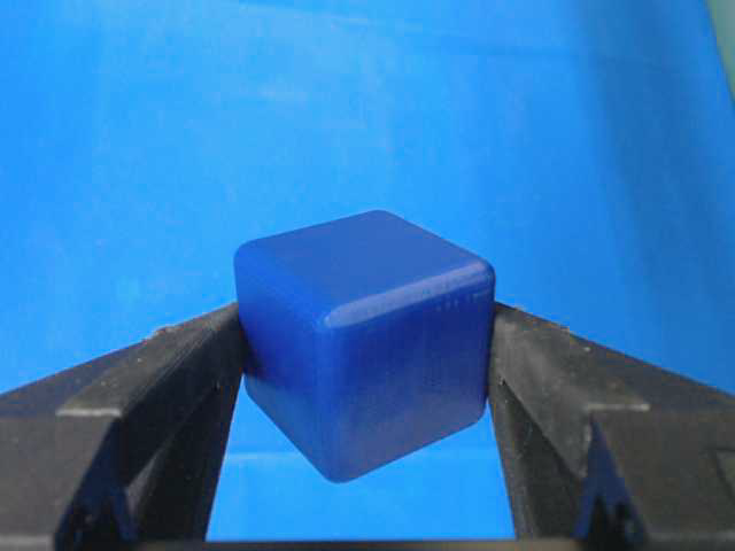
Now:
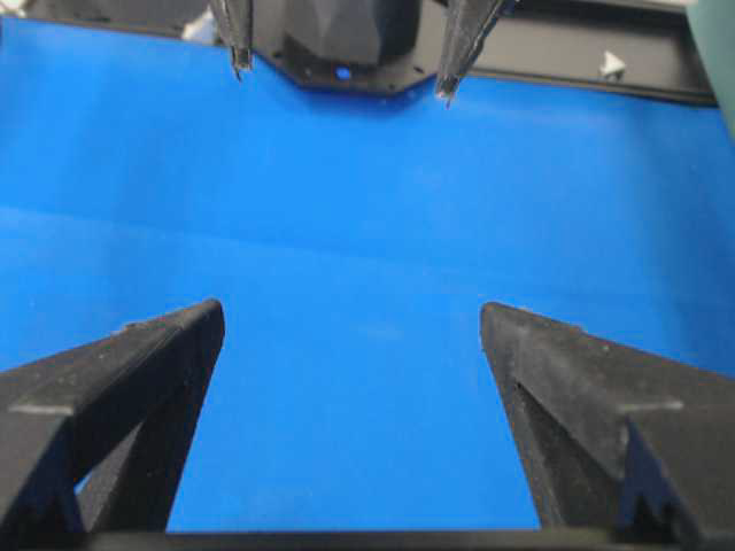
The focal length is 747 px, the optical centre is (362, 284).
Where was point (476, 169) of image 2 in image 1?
out of view
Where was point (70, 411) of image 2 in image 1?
on the gripper
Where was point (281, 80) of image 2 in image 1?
out of view
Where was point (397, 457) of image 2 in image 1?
[320, 205]
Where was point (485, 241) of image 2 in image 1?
out of view
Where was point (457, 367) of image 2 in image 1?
[383, 103]
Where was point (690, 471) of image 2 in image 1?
on the gripper
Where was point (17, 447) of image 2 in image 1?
on the gripper
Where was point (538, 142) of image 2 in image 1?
out of view
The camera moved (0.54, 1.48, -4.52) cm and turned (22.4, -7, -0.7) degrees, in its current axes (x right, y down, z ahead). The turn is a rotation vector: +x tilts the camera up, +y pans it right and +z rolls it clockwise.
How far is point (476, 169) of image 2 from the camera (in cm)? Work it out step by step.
Same point in image 1: out of view, so can't triangulate
Depth by eye: about 62.9 cm
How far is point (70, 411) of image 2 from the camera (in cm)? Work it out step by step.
Same point in image 1: it moves with the camera, so can't triangulate
Depth by eye: about 9.0 cm
